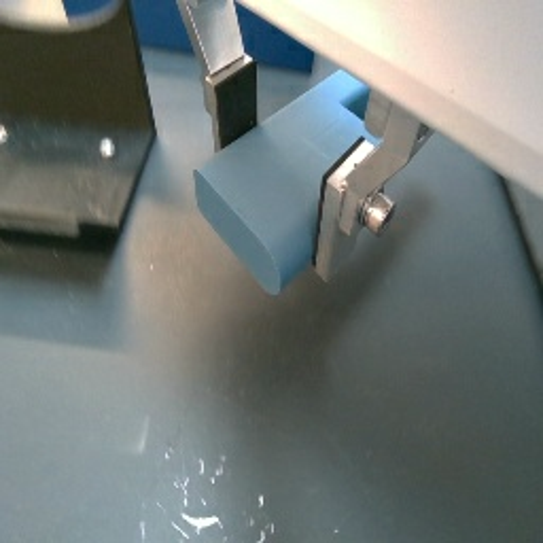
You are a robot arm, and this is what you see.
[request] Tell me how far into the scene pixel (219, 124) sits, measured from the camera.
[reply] 14.6cm
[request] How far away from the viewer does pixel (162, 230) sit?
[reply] 20.4cm
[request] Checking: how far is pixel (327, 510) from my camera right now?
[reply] 13.8cm
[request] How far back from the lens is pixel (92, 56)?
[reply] 20.7cm
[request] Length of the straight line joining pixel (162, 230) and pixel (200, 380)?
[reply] 8.0cm
